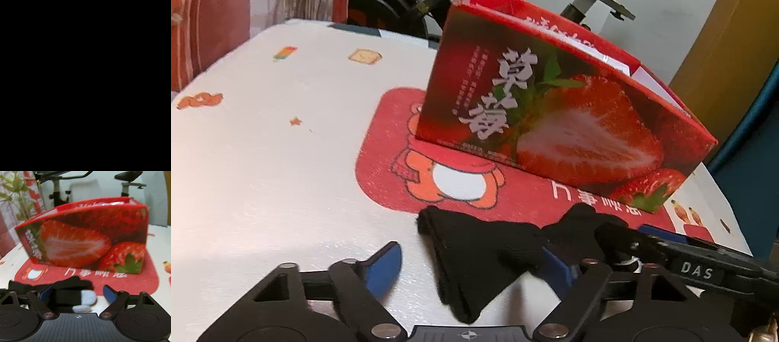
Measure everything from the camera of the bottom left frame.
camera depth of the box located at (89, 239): 16.3 cm
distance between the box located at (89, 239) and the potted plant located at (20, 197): 65.2 cm
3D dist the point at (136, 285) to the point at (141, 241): 7.8 cm
